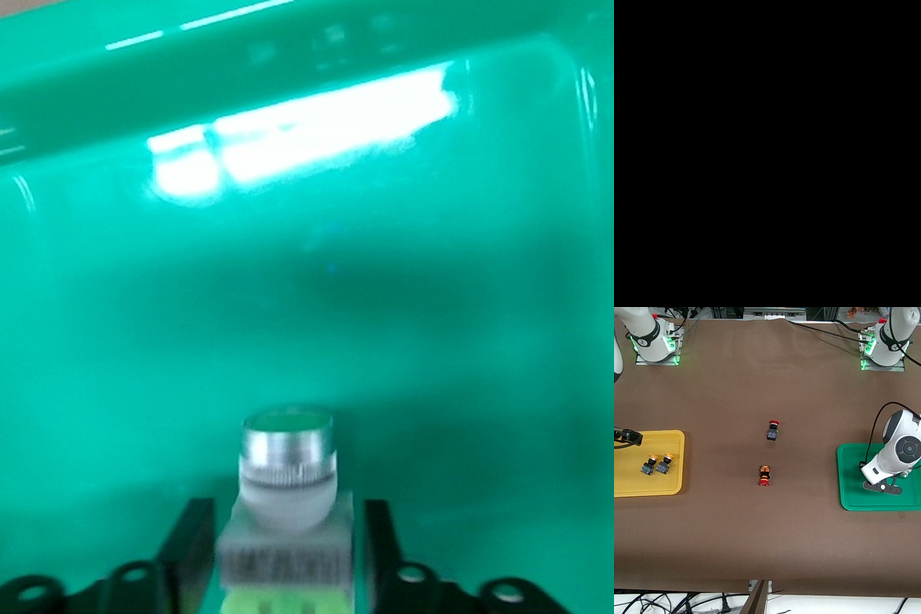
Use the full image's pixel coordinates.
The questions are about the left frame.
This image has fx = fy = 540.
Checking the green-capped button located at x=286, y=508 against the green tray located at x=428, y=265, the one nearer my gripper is the green-capped button.
